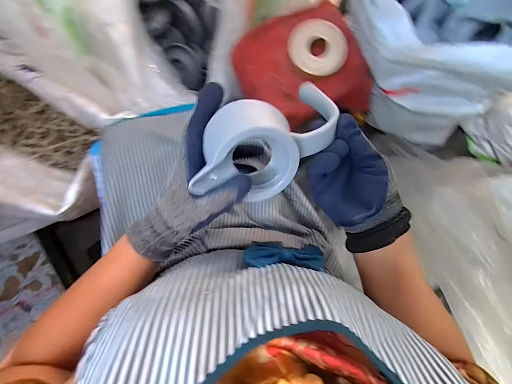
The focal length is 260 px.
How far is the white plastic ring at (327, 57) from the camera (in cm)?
47.6
